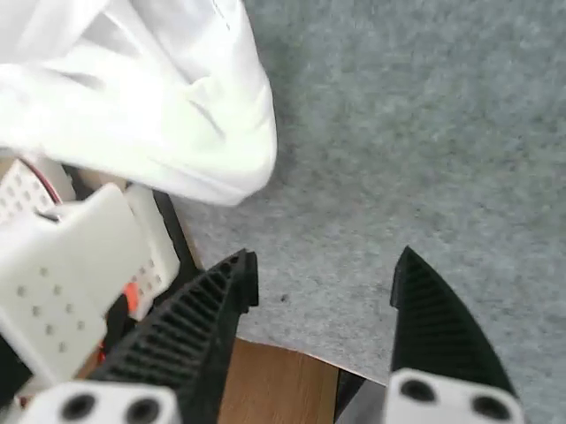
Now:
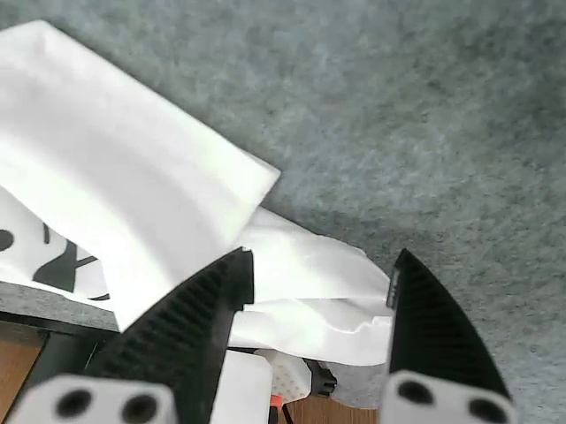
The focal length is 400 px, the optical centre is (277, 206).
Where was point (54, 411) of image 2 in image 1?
on the gripper
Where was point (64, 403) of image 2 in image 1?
on the gripper
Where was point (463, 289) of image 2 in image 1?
[322, 84]
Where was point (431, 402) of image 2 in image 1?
on the gripper
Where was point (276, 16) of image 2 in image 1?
out of view
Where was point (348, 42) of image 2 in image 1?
out of view
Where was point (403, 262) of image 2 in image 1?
on the gripper
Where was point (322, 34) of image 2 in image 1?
out of view
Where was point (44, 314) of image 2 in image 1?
out of view
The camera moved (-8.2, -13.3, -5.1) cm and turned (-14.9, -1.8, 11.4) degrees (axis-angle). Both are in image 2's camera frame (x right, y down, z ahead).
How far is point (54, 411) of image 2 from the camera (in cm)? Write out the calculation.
Same point in image 1: it moves with the camera, so can't triangulate
Depth ≈ 7.0 cm
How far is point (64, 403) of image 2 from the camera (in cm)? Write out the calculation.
Same point in image 1: it moves with the camera, so can't triangulate
Depth ≈ 7.1 cm
